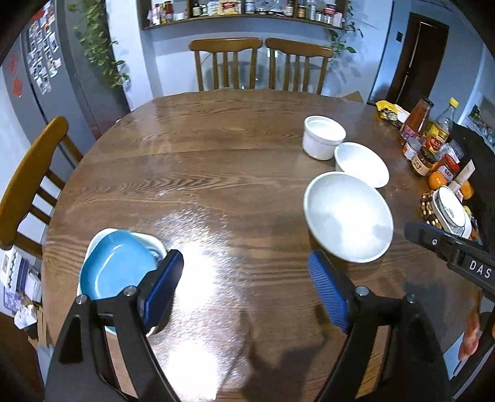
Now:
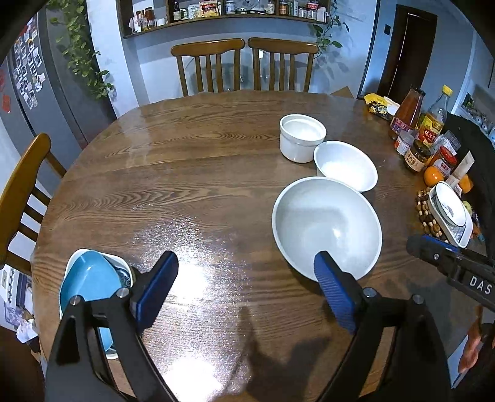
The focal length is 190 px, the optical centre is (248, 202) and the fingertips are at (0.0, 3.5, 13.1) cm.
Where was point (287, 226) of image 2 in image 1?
[313, 215]
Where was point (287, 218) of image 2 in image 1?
[313, 207]
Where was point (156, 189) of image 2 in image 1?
[185, 175]
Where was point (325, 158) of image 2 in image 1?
[344, 156]
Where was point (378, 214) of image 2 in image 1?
[390, 209]
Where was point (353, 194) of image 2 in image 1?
[370, 190]
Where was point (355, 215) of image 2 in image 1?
[371, 209]
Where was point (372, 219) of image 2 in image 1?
[385, 213]
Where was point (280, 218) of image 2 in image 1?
[308, 207]
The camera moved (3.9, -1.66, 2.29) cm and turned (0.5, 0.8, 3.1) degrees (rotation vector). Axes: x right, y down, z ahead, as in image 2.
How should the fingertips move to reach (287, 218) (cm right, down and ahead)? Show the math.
In image 1: (313, 207)
Lens distortion: too large to triangulate
Depth ≈ 23.3 cm
Right of the camera = (x - centre x) · depth / focal length = (287 - 248) · 23.3 / 190 = 4.8 cm
Down from the camera = (y - centre y) · depth / focal length = (218 - 202) · 23.3 / 190 = 2.0 cm
Offset = (right, down, depth) - fingertips = (4.8, 2.0, 23.3) - (0.0, 3.5, 13.1) = (4.8, -1.5, 10.2) cm
Would the fingertips close on that exact spot? no
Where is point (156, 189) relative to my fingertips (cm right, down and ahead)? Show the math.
In image 1: (185, 175)
Lens distortion: too large to triangulate
Depth ≈ 29.6 cm
Right of the camera ≈ -15.6 cm
Down from the camera ≈ -2.3 cm
Offset = (right, down, depth) - fingertips = (-15.6, -2.3, 29.6) - (0.0, 3.5, 13.1) = (-15.6, -5.8, 16.5) cm
Would the fingertips close on that exact spot? no
